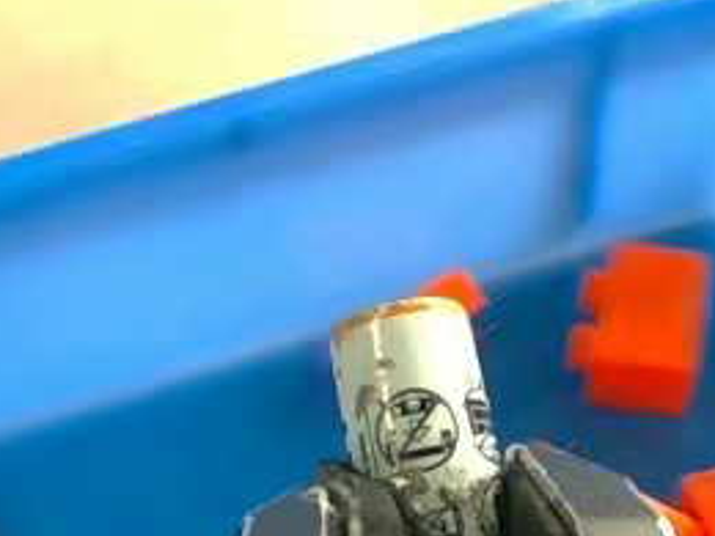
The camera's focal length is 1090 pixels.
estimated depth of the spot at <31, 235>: 194 mm
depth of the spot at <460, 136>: 209 mm
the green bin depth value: no green bin in this image
